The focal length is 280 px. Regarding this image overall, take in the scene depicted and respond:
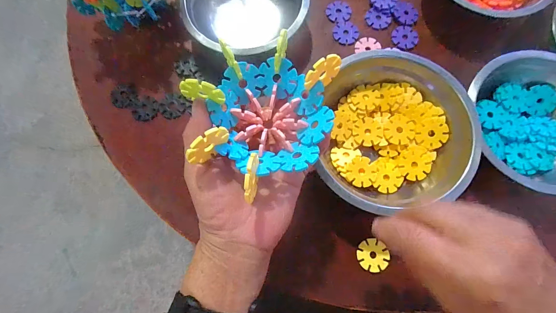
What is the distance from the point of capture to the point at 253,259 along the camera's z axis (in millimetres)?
197

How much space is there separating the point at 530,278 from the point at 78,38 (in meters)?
0.470

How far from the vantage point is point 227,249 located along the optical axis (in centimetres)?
19.4

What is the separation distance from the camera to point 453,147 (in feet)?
0.935

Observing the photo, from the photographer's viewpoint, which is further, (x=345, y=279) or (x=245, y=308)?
(x=345, y=279)

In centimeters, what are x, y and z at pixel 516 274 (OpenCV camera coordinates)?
(12.3, 6.1, 14.8)

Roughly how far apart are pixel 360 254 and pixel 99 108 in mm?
336

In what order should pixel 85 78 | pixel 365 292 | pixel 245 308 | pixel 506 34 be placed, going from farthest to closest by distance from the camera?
pixel 506 34 > pixel 85 78 > pixel 365 292 > pixel 245 308

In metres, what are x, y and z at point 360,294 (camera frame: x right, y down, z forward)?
(0.082, 0.137, 0.280)

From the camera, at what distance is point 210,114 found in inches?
7.71

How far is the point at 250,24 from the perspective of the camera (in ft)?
1.649

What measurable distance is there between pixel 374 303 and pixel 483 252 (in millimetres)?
151

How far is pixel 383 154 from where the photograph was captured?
30.6 cm

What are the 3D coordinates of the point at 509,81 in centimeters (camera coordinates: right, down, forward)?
(25.3, -8.2, 30.9)

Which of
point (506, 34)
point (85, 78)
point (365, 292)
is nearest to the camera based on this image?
point (365, 292)

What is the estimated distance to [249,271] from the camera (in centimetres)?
19.7

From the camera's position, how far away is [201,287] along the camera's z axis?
0.192 meters

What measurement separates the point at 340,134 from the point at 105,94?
0.280 m

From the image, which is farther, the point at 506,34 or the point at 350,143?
the point at 506,34

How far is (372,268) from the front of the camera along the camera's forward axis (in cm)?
28.2

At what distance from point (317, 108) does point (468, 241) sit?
0.126m

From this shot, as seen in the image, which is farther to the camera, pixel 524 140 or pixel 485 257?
pixel 524 140

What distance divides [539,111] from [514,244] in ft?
0.787
